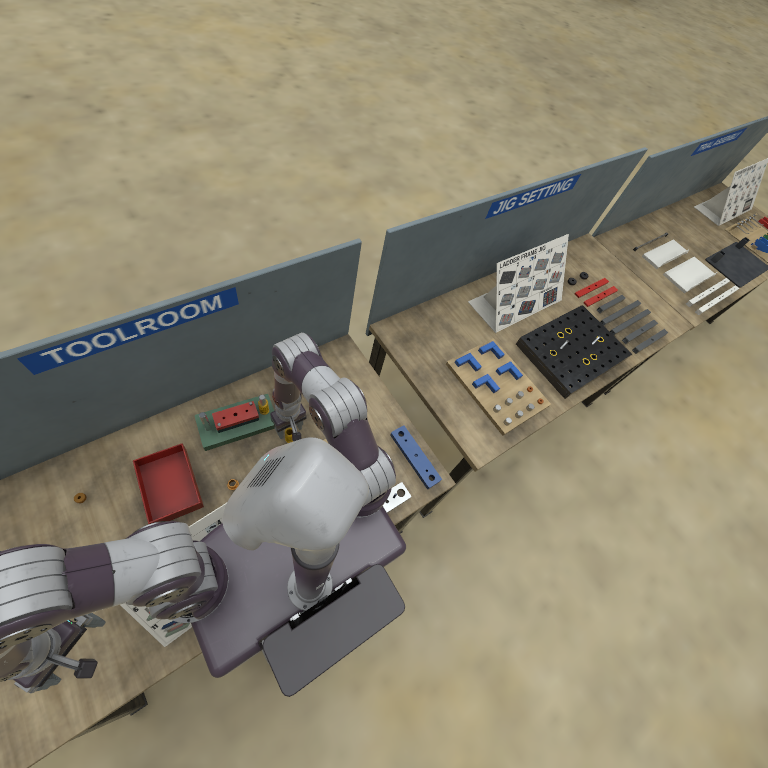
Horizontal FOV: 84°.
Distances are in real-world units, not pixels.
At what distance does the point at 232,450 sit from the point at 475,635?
1410 millimetres

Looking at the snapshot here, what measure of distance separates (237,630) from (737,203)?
3.46 metres

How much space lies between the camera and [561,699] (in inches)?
72.82

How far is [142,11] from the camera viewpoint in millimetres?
4299

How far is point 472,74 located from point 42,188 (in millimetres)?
4398

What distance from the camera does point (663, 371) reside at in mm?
2940

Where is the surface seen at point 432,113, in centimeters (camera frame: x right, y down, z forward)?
(48.1, -268.3, 420.6)

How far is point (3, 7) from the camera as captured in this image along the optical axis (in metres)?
3.92

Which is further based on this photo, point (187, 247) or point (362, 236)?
point (362, 236)

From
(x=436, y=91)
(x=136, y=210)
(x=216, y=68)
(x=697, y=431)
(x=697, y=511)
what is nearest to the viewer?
(x=697, y=511)

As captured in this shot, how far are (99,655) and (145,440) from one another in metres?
0.57

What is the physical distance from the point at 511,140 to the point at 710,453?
130.84 inches

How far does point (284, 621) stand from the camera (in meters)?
0.82

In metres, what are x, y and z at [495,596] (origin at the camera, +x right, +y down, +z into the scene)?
(0.531, 1.012, 2.020)

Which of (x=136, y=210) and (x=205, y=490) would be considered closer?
(x=205, y=490)

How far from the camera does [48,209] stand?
278.2cm

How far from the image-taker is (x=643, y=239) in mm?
2419

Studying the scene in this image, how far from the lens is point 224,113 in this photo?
3640mm

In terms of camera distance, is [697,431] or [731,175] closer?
[697,431]

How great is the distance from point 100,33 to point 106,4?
0.62m

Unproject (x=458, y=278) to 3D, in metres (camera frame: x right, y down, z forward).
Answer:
(0.321, -0.454, 1.826)

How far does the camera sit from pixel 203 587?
0.70 meters

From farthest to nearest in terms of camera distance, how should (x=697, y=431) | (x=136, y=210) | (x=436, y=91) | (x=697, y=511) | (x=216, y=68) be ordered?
(x=436, y=91) > (x=216, y=68) > (x=136, y=210) > (x=697, y=431) > (x=697, y=511)
